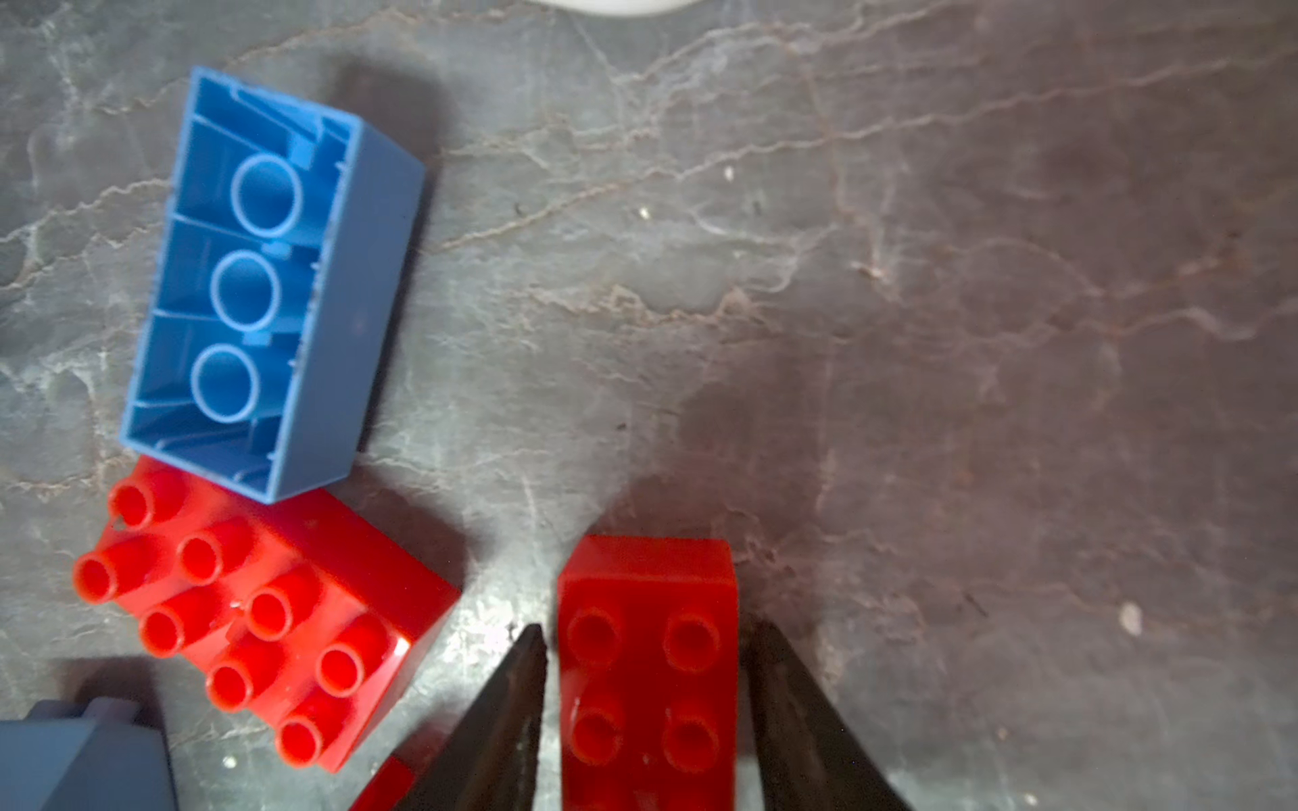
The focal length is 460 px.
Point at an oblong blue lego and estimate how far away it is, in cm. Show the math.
Location: (295, 190)
Endpoints: (217, 483), (314, 103)
Apparent span = sqrt((314 - 217)**2 + (483 - 103)**2) = 392 px
Real span ~ 6.4 cm
Distance from the camera = focal length * real span / apparent span = 460 * 6.4 / 392 = 7.5 cm
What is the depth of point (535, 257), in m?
0.097
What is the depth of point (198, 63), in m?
0.102
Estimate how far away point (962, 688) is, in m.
0.093
